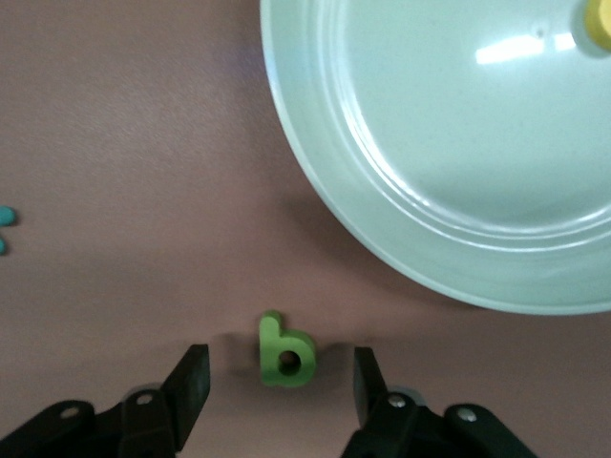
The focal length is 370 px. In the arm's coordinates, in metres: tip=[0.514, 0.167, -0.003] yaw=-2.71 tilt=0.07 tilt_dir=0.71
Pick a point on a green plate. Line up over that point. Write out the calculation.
Green plate: pixel (446, 123)
Where the gripper would land: (283, 364)
Offset right in the image ≈ 0.065 m
Offset up in the image ≈ 0.102 m
Image right, in the arm's axes = (cos(yaw), sin(yaw)) = (cos(-2.71), sin(-2.71)) = (-0.908, -0.418)
Image up, in the arm's axes = (-sin(yaw), cos(yaw)) = (0.418, -0.908)
Move = offset right * image right + offset up * image up = 0.065 * (-0.908, -0.418) + 0.102 * (0.418, -0.908) = (-0.016, -0.120) m
Goal = tip + move = (0.514, 0.167) + (-0.016, -0.120) = (0.498, 0.047) m
Length of the move = sqrt((-0.016)^2 + (-0.120)^2) = 0.121 m
Already lined up (within 0.02 m)? 0.121 >= 0.02, so no
